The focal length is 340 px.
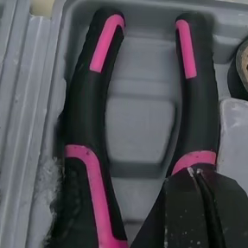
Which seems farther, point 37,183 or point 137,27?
point 137,27

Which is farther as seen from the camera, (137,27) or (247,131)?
(137,27)

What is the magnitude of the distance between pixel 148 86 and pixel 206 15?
0.120 feet

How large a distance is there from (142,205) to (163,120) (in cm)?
3.3

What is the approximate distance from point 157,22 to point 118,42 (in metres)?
0.021

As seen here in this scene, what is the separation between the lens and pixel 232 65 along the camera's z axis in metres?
0.132

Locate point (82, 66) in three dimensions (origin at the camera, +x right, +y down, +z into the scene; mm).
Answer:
(-14, -20, 123)

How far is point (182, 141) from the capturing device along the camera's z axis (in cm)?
11.1

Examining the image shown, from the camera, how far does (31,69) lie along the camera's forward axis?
0.118m

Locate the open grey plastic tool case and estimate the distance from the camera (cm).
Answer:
[139,129], 12.5 cm

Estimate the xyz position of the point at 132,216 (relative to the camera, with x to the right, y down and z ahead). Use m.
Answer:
(0.003, 0.032, 0.115)

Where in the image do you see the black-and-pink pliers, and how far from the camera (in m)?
(88, 180), 0.105 m

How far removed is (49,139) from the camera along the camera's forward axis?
0.110 metres

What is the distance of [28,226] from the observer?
0.319 feet

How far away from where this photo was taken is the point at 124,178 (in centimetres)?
12.0

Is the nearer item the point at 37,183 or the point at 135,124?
the point at 37,183

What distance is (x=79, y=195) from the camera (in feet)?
0.340

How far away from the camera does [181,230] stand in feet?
0.204

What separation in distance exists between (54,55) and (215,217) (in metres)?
0.081
